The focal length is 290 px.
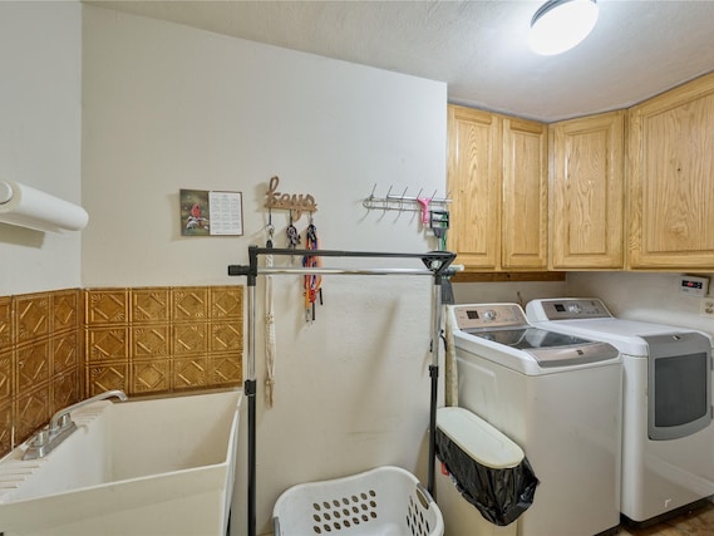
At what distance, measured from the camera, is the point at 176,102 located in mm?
1164

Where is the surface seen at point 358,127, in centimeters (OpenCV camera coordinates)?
(0, -69, 144)

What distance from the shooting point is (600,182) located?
6.16ft

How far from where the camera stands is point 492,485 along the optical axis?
46.4 inches

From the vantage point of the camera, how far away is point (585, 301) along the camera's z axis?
215cm

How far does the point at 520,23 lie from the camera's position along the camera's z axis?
120 centimetres

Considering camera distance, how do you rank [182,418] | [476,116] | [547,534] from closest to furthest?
[182,418] → [547,534] → [476,116]

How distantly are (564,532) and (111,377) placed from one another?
2.01 m

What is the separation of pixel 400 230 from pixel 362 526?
1407mm

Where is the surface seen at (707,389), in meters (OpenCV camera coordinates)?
(1.89, 0.66, 1.67)

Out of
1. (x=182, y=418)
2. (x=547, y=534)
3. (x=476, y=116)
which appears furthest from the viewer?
(x=476, y=116)

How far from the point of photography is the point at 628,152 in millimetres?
1811

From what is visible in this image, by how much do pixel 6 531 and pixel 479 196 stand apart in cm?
208

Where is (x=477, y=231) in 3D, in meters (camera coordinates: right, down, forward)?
(0.71, -0.22, 1.77)

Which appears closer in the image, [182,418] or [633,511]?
[182,418]

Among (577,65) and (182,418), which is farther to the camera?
(577,65)

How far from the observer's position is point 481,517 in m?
1.26

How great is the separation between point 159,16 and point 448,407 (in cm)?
221

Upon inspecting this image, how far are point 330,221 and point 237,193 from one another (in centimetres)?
42

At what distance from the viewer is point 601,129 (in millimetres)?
1885

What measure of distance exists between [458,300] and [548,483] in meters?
1.09

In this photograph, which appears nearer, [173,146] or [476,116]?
[173,146]

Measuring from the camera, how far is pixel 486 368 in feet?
4.90
